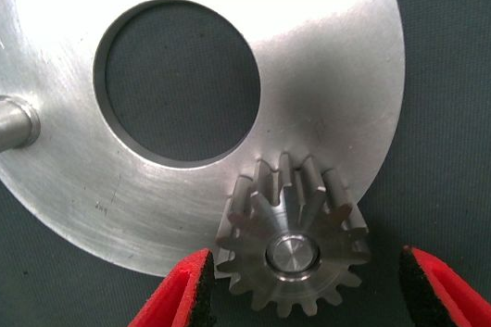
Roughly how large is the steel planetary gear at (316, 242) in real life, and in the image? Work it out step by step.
True size ≈ 3.9 cm
Endpoints: (224, 215), (368, 258)
Size in pixels = √((368 - 224)² + (258 - 215)²) = 150 px
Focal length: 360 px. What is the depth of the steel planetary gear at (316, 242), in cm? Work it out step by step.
Depth = focal length · true size / size in pixels = 360 · 3.9 / 150 = 9.4 cm
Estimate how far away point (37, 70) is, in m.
0.102
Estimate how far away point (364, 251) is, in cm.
9.3
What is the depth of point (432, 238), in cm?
12.9
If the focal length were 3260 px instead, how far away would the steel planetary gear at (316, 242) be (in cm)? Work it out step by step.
Depth = focal length · true size / size in pixels = 3260 · 3.9 / 150 = 84.8 cm
